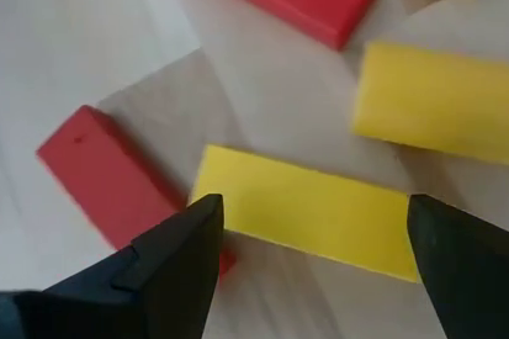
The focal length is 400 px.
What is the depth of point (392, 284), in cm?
12.9
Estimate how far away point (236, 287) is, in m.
0.135
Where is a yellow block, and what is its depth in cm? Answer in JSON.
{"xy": [316, 212], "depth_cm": 12.2}
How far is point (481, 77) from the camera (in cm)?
10.9
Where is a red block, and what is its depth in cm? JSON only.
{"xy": [118, 185], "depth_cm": 13.1}
